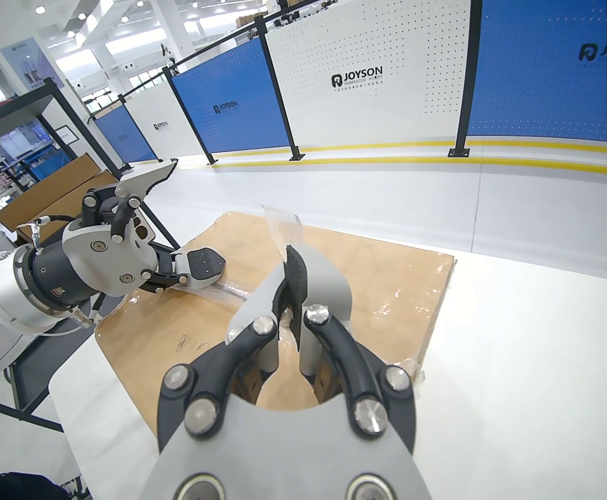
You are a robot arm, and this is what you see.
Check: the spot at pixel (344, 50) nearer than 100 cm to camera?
no
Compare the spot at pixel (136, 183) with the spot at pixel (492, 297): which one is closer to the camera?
spot at pixel (136, 183)
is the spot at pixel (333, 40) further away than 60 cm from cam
yes
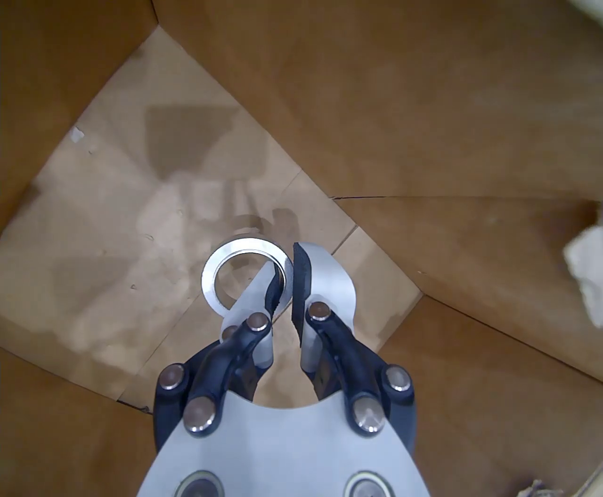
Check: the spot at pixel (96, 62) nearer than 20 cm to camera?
yes
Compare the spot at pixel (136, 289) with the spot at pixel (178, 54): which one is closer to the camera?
spot at pixel (178, 54)
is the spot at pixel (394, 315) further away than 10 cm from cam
yes
